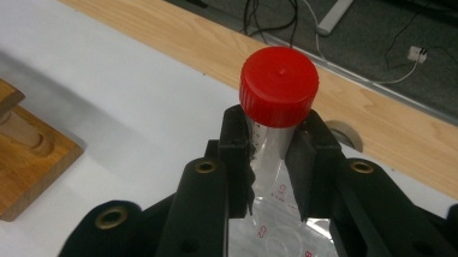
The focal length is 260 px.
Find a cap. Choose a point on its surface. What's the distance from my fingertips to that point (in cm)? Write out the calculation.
Where the fingertips would meet: pixel (263, 127), depth ≈ 11.2 cm
Cap: pixel (279, 85), depth ≈ 5.6 cm
Ahead = object depth - fingertip depth = 5.6 - 11.2 = -5.6 cm
Right of the fingertips ≈ -0.1 cm
Down from the fingertips ≈ -1.2 cm
Straight-line distance = √(ahead² + right² + down²) = √((-5.6)² + (-0.1)² + (-1.2)²) = 5.7 cm
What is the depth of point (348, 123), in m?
0.28
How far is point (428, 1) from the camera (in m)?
1.44
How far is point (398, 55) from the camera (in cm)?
120.0
